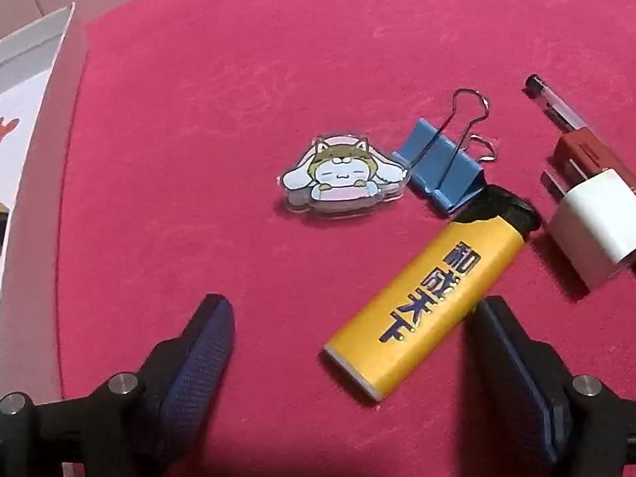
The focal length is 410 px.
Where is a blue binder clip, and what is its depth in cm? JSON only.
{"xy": [445, 173], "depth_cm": 14.1}
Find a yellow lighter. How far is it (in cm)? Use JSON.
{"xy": [396, 331], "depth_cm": 10.7}
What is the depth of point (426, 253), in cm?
12.2
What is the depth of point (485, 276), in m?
0.12
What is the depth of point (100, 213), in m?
0.15
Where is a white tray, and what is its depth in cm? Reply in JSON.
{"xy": [35, 76], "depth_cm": 22.9}
